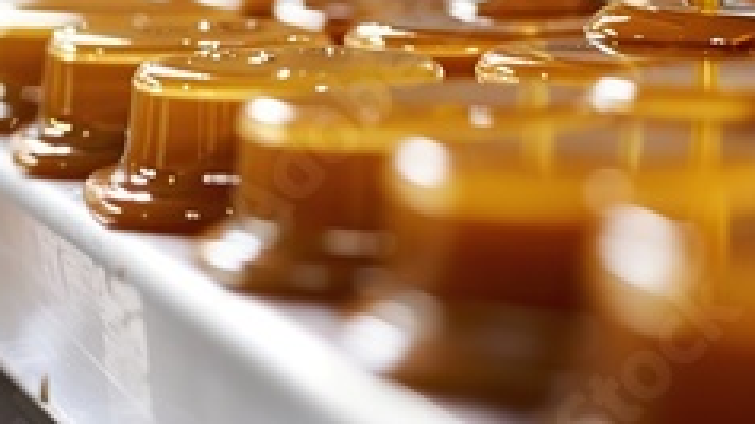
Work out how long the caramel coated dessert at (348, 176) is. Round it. About 4 centimeters
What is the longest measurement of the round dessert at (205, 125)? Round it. About 4 centimeters
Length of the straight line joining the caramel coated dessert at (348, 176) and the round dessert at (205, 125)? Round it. About 5 centimeters
